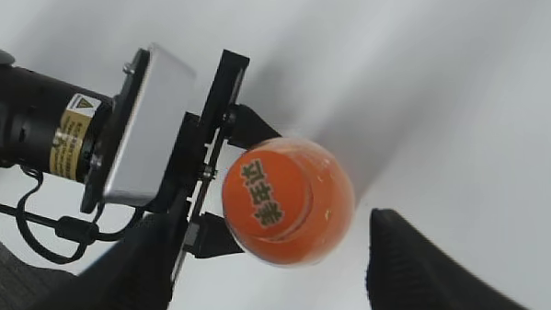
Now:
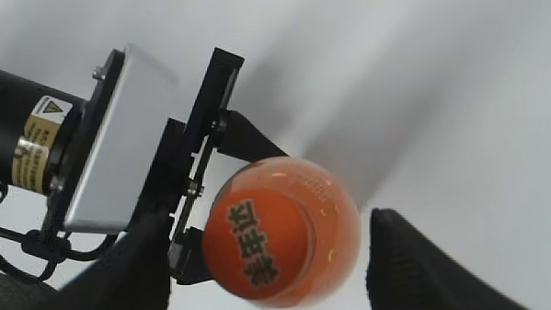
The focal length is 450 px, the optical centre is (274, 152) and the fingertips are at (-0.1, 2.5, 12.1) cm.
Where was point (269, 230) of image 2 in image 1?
[274, 182]
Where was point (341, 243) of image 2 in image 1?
[336, 206]
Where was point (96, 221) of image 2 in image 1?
[129, 191]
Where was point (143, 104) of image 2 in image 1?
[166, 94]
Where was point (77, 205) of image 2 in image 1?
[114, 177]
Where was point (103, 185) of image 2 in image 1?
[135, 161]
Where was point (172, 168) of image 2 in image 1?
[190, 153]
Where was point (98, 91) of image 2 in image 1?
[128, 83]
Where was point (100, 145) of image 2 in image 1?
[132, 128]
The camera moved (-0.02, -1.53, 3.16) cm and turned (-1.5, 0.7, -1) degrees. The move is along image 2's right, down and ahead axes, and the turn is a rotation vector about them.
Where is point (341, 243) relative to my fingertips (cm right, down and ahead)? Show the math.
Same point in image 1: (336, 206)
Lens distortion: small
Without the rotation = (336, 206) rotated by (1.5, -0.7, 1) degrees = (329, 195)
Disparity in y = 195 - 243 = -48 px
Pixels from centre = 195 - 152 = 43 px
Depth = (focal length * move down - pixels from centre * move ahead) / disparity = (450 * (-1.53) - 43 * 3.16) / (-48) = (-688.5 - 135.88) / (-48) = -824.38 / (-48) = 17.2 cm
Right of the camera = (x - centre x) * depth / focal length = (341 - 274) * 17.2 / 450 = 2.6 cm
Down from the camera = (y - centre y) * depth / focal length = (243 - 152) * 17.2 / 450 = 3.5 cm
Offset = (right, down, depth) - fingertips = (2.6, 3.5, 17.2) - (-0.1, 2.5, 12.1) = (2.7, 1.0, 5.1) cm
Between the fingers? no
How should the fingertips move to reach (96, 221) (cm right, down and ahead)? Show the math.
Same point in image 1: (129, 191)
Lens distortion: small
Without the rotation = (129, 191) rotated by (1.5, -0.7, 1) degrees = (123, 177)
Disparity in y = 177 - 221 = -44 px
Pixels from centre = 177 - 152 = 25 px
Depth = (focal length * move down - pixels from centre * move ahead) / disparity = (450 * (-1.53) - 25 * 3.16) / (-44) = (-688.5 - 79) / (-44) = -767.5 / (-44) = 17.4 cm
Right of the camera = (x - centre x) * depth / focal length = (96 - 274) * 17.4 / 450 = -6.9 cm
Down from the camera = (y - centre y) * depth / focal length = (221 - 152) * 17.4 / 450 = 2.7 cm
Offset = (right, down, depth) - fingertips = (-6.9, 2.7, 17.4) - (-0.1, 2.5, 12.1) = (-6.8, 0.2, 5.3) cm
Between the fingers? no
